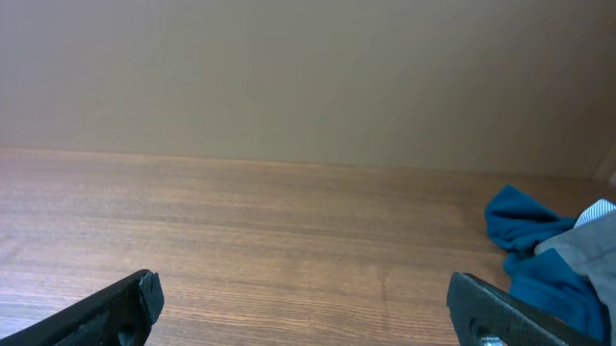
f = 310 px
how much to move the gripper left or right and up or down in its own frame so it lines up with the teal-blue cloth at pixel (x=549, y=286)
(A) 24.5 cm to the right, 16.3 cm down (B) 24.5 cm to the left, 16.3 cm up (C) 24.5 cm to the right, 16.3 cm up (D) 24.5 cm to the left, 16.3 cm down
(A)

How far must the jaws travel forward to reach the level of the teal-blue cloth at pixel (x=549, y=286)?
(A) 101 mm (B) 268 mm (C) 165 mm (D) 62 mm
(C)

